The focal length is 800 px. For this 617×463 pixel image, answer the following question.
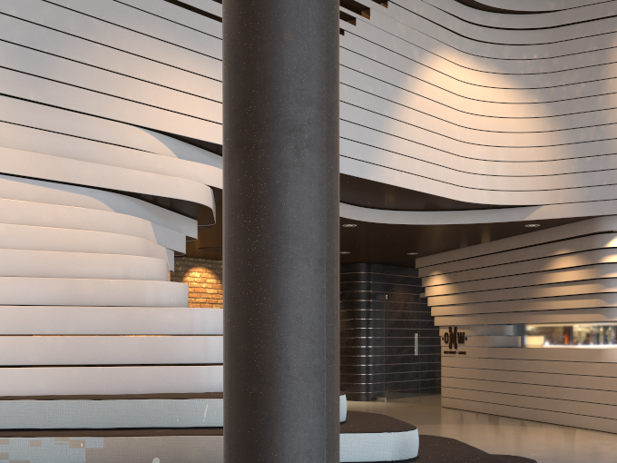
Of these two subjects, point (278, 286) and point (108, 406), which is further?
point (108, 406)

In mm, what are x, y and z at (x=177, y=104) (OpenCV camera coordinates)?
(-1055, -1004, 6691)

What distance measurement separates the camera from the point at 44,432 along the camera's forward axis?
4.25 m

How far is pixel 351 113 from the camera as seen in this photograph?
834cm

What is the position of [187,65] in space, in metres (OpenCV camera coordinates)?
(-0.98, -1.33, 6.81)

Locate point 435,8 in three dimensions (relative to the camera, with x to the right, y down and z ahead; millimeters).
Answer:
(1458, -2526, 9615)

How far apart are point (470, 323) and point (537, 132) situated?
13.3ft

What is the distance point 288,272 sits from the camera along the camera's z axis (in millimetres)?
2410

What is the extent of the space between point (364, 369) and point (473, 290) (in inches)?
131

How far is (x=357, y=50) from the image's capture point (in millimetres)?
8495

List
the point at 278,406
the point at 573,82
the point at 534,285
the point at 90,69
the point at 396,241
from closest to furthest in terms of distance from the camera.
1. the point at 278,406
2. the point at 90,69
3. the point at 573,82
4. the point at 534,285
5. the point at 396,241

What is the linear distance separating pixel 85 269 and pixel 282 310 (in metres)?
3.16

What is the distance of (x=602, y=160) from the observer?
9703 mm

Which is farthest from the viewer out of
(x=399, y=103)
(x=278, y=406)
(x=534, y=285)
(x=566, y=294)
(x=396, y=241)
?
(x=396, y=241)

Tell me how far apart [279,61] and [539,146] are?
819cm

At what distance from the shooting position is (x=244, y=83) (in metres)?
2.52

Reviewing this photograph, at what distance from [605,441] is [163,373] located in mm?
6472

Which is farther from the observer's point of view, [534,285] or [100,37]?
[534,285]

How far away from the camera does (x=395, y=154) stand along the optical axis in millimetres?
8827

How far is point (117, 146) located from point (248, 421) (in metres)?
4.23

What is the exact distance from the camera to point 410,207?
10.2 m

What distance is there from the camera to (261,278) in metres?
2.41
